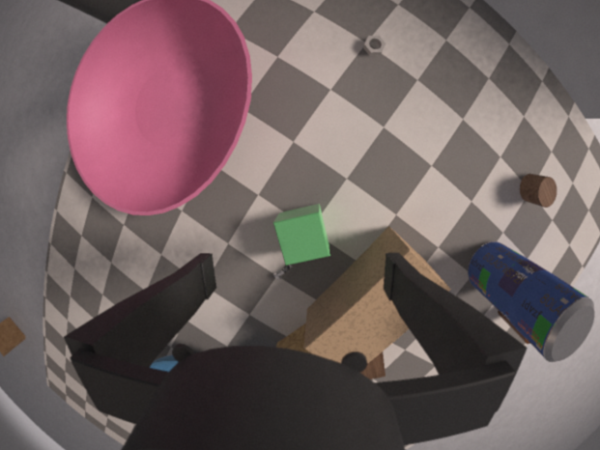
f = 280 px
Of the surface at (x=17, y=295) and the block at (x=301, y=235), the one nearer the lens is the block at (x=301, y=235).
Given the can at (x=532, y=300) and the surface at (x=357, y=14), the farther one from the lens is the surface at (x=357, y=14).
The segment joining the bolt at (x=282, y=272) and the can at (x=532, y=300) has a length of 20.8 centimetres.
In the real scene, the bowl at (x=158, y=102) and the nut at (x=378, y=42) are separated by 20.2 centimetres, point to point.
